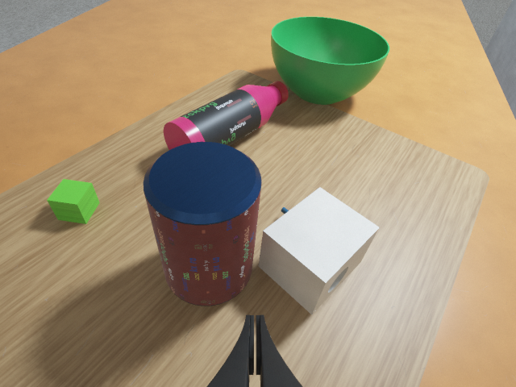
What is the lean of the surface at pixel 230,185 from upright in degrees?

About 90°

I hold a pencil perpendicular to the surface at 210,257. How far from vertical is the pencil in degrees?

About 90°

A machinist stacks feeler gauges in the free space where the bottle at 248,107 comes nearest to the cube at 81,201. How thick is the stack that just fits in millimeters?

About 93 mm

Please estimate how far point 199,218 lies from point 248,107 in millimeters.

About 228 mm

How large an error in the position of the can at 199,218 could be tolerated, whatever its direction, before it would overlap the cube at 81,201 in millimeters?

About 88 mm

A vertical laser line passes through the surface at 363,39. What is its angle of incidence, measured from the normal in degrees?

About 82°

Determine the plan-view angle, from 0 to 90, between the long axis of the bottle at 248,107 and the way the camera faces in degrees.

About 37°

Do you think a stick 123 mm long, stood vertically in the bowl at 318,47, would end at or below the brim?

No

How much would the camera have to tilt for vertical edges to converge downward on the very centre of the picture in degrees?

About 44°

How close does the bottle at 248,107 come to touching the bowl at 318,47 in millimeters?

About 13 mm

